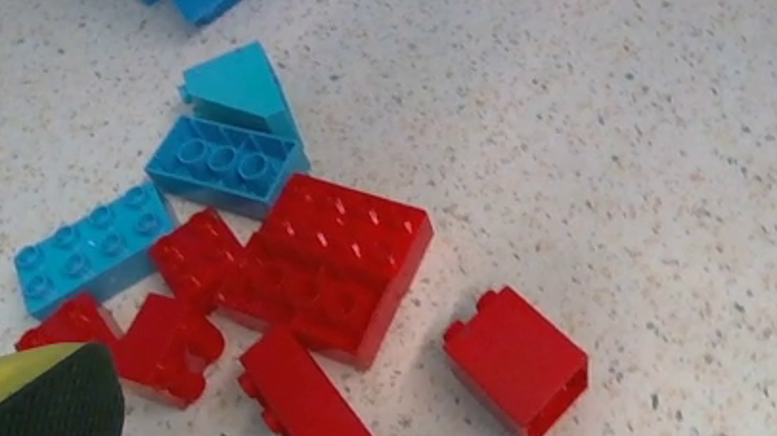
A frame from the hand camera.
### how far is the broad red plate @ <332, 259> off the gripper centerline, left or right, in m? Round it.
Left: 0.06 metres.

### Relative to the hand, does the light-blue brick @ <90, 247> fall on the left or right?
Left.

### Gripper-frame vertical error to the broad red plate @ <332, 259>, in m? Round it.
Down: 0.11 metres.

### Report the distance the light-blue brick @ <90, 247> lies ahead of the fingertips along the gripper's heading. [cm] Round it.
~18 centimetres.

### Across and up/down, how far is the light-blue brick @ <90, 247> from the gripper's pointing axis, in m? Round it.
Left: 0.16 metres / down: 0.12 metres.

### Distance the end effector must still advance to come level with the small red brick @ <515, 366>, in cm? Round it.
~11 centimetres.

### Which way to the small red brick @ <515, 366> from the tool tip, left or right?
Right.

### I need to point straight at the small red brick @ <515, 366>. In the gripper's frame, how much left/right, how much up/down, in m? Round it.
Right: 0.01 metres / down: 0.11 metres.

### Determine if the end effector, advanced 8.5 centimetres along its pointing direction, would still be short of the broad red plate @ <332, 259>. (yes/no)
Yes.

